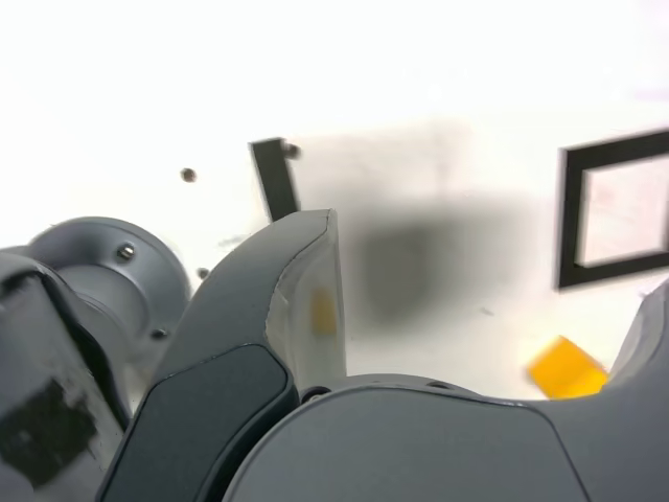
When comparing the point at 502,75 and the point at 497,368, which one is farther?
the point at 497,368

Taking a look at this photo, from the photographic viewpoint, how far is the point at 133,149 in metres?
0.24

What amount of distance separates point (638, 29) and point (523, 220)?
0.401 feet

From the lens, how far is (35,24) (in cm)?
20.8

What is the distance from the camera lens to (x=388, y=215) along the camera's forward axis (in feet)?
0.87

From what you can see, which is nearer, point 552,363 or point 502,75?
point 502,75

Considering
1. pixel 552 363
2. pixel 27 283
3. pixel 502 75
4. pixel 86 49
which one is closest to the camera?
pixel 27 283

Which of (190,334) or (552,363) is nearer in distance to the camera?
(190,334)

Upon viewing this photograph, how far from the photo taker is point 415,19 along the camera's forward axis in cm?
22.0

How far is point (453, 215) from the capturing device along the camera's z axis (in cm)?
26.9

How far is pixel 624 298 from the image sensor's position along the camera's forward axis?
1.007 feet

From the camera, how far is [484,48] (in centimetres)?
22.9

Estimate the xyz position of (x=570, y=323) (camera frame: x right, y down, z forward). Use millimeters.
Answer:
(185, 56, 313)

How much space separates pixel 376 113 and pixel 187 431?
21.3cm

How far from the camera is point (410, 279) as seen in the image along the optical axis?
286 millimetres

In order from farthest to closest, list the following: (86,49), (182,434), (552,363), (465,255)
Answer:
(552,363)
(465,255)
(86,49)
(182,434)

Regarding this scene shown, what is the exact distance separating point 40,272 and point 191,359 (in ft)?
0.47

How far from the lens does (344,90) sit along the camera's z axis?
23.2 centimetres

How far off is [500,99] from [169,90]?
191 millimetres

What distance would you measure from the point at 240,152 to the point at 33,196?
5.01 inches

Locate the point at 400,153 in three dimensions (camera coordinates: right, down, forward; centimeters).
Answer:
(4.3, -6.0, 24.9)

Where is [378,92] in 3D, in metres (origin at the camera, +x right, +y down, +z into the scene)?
(0.027, -0.091, 0.234)

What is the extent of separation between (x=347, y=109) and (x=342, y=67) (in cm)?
2.3
